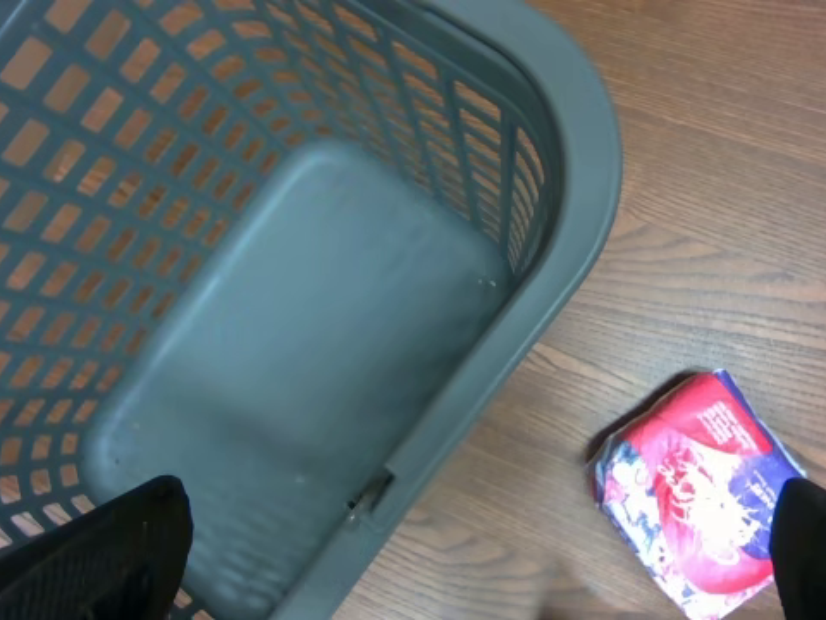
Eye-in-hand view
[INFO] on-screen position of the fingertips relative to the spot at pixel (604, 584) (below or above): above
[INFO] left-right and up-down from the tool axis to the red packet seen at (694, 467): right: 0.150 m and down: 0.187 m
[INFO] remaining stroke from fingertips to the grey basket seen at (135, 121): 0.286 m
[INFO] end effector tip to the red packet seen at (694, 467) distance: 0.325 m
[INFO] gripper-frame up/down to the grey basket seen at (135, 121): up: 0.027 m
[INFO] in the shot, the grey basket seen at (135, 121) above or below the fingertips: above
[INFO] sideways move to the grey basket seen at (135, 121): left: 0.207 m
